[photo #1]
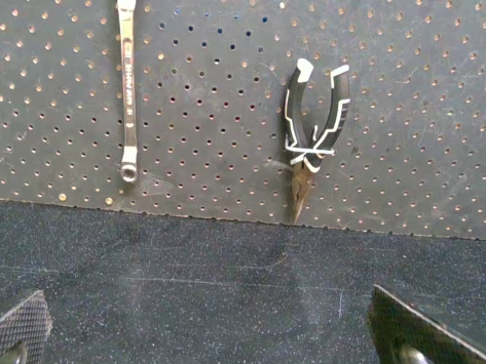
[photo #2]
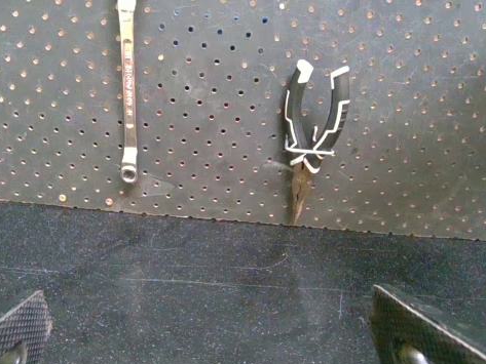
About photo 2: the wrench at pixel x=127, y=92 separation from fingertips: 26 cm.
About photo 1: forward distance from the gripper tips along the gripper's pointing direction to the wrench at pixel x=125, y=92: 24 cm.
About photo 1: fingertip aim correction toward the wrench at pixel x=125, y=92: Left: 9 cm, up: 1 cm.
